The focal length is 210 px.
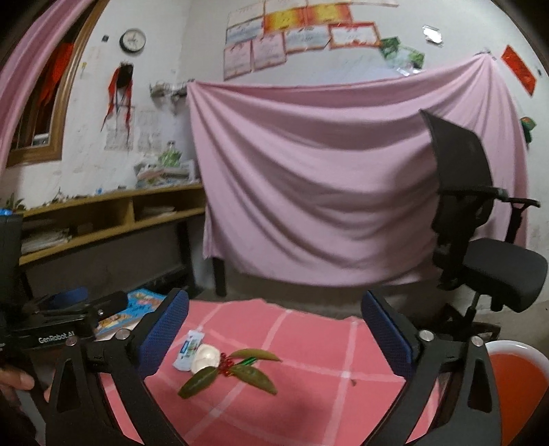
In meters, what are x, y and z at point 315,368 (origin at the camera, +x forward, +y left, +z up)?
(0.199, -0.049, -0.159)

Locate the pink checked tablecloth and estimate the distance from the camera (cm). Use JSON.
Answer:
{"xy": [309, 343], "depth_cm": 23.8}

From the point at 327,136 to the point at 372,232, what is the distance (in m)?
0.47

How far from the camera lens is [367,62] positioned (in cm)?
72.1

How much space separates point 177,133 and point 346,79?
1.10 m

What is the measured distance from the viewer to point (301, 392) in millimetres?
167

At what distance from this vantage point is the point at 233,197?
1.05 meters

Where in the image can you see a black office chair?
(480, 240)

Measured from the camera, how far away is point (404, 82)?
2.107ft

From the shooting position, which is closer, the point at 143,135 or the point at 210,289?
the point at 143,135

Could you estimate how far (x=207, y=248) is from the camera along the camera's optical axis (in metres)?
1.11

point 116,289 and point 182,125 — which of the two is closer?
point 116,289

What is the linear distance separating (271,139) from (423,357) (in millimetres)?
1014

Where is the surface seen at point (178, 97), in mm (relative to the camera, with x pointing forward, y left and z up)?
(1160, 653, 926)

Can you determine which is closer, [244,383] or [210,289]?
[244,383]

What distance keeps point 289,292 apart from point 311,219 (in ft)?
1.51

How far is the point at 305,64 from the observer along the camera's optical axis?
842 millimetres

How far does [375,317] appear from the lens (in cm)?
8.6

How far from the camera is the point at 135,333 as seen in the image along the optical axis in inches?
2.49
